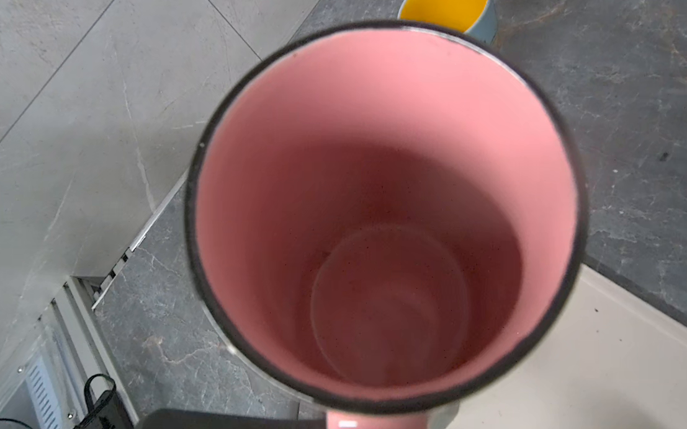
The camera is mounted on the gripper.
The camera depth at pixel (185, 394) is 49.6 centimetres.
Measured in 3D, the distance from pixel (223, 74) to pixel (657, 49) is 58.2 centimetres.
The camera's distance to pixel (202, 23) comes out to 63.1 centimetres.
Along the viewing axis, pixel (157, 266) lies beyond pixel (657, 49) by 22.3 centimetres.
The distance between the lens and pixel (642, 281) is 31.8 centimetres.
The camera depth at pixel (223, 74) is 68.6 centimetres.
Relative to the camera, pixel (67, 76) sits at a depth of 55.7 centimetres.
